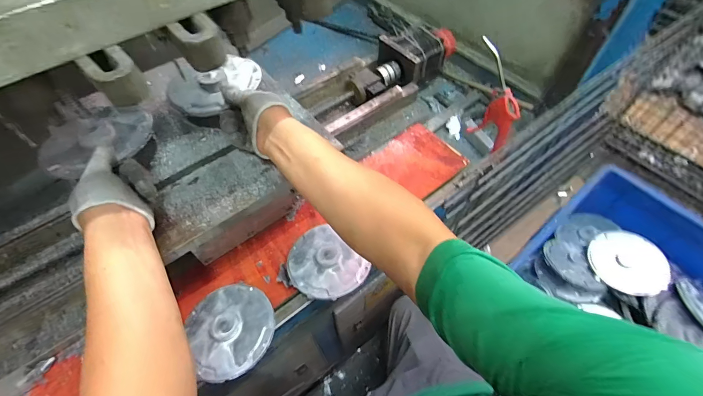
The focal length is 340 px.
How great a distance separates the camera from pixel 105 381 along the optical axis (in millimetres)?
291

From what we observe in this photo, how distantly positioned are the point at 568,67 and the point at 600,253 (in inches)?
16.36

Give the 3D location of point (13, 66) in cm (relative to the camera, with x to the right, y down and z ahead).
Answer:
(-20.6, -8.0, 20.8)

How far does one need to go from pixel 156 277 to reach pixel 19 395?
0.36 meters

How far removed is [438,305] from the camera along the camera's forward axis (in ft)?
1.03

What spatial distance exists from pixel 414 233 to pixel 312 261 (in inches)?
10.07

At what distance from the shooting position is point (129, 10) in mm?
227

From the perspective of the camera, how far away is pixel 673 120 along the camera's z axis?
145.1cm

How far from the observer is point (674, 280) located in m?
0.76

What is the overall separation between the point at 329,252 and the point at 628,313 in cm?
73.7

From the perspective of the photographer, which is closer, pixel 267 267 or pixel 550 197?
pixel 267 267

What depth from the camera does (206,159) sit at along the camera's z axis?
0.51 meters

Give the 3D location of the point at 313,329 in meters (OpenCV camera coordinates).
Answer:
(-0.076, 0.260, 0.677)

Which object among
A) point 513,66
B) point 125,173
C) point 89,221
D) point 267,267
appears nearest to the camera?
point 89,221

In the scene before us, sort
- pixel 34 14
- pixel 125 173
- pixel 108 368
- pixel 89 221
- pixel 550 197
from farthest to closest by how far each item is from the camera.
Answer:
pixel 550 197 > pixel 125 173 > pixel 89 221 > pixel 108 368 > pixel 34 14

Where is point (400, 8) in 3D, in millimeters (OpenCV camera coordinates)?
(145, -554, 999)

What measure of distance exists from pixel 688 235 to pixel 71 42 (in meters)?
1.13

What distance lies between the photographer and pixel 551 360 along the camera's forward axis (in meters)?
0.23

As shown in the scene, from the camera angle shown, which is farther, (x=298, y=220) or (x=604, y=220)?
(x=604, y=220)

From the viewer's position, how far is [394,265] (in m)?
0.37

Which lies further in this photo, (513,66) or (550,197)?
(550,197)

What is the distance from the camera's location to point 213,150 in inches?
19.95

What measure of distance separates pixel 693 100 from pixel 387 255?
222.9 cm
